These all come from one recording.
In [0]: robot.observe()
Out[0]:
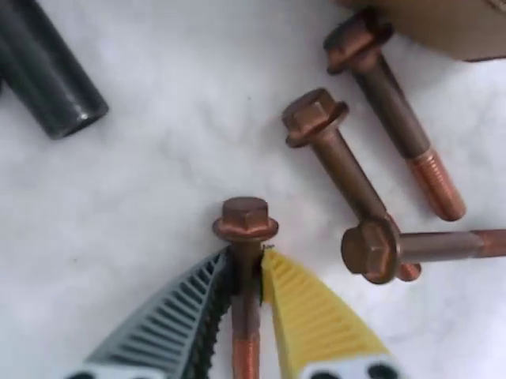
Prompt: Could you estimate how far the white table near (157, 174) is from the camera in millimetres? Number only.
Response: 113

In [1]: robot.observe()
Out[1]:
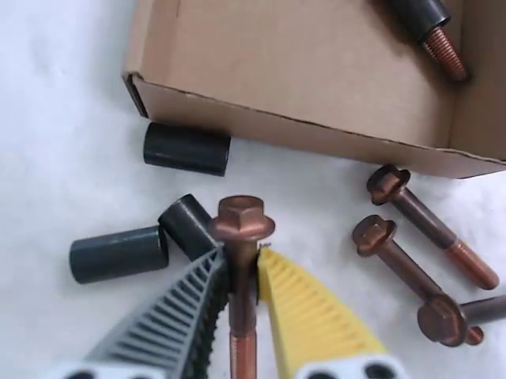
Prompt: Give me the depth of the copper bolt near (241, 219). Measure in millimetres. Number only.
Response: 109

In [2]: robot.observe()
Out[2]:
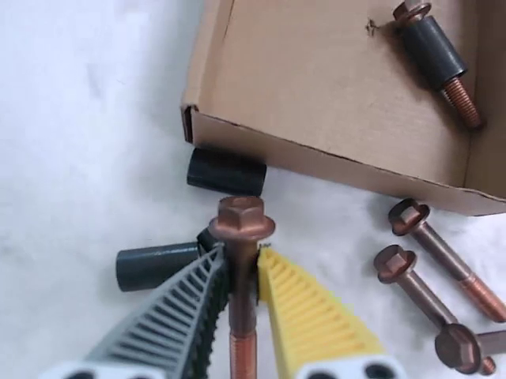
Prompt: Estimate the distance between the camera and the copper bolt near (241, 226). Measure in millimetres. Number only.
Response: 112

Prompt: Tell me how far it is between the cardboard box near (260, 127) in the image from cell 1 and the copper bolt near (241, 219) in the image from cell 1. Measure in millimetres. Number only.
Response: 47

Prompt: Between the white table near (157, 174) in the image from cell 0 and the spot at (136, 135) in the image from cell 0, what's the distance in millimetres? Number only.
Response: 13

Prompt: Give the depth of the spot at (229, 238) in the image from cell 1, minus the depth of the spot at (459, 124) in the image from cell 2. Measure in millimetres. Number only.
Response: -84

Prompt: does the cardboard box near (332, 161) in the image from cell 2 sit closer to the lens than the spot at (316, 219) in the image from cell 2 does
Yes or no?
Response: Yes.

